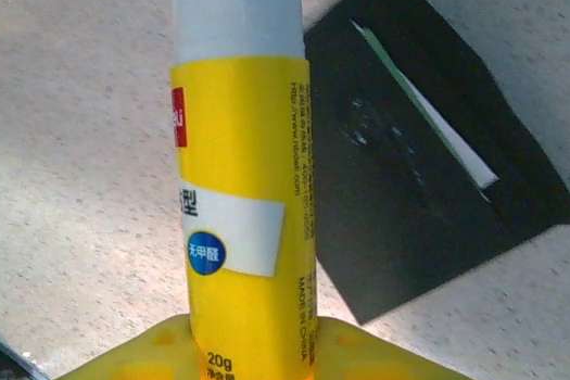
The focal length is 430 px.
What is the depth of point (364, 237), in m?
0.27
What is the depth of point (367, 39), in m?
0.25
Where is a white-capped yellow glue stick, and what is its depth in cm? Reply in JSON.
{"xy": [241, 73], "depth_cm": 6.7}
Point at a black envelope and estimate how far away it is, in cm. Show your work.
Position in the image: (407, 219)
Opposite edges: (314, 26), (471, 267)
Size in pixels = √((471 − 314)² + (267 − 26)²) = 288 px
Real size ≈ 17.2 cm
Depth = focal length × real size / size in pixels = 430 × 17.2 / 288 = 25.7 cm
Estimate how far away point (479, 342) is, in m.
0.24
